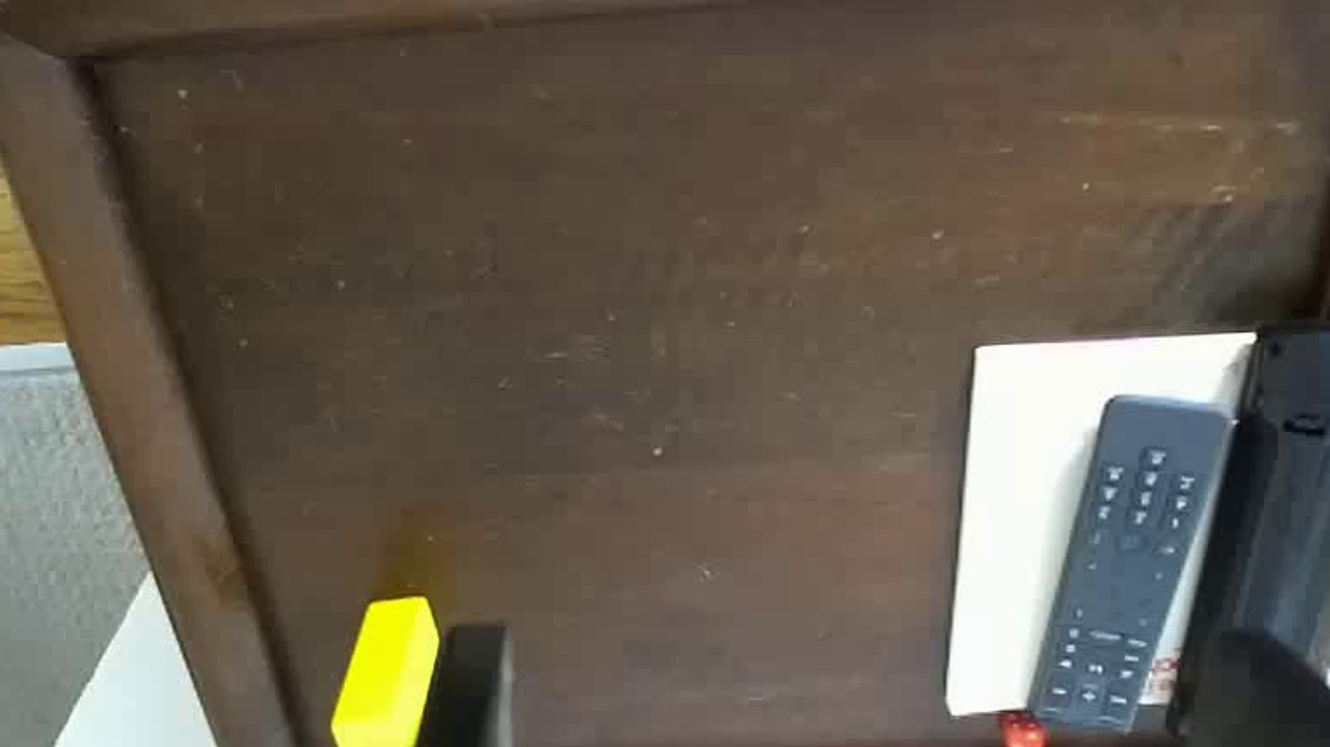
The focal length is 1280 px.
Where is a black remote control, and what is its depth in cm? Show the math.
Pixel: (1156, 451)
Opposite edges: (1067, 549), (1180, 577)
Size in the image = √((1180 − 1067)² + (577 − 549)²) = 116 px
Real size ≈ 4.6 cm
Distance from the camera = focal length × real size ÷ size in the image = 1280 × 4.6 ÷ 116 = 50.8 cm
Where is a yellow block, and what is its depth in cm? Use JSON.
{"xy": [397, 639], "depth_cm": 57.4}
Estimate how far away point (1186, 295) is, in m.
0.487
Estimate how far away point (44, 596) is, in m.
1.380
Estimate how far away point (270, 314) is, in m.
0.508
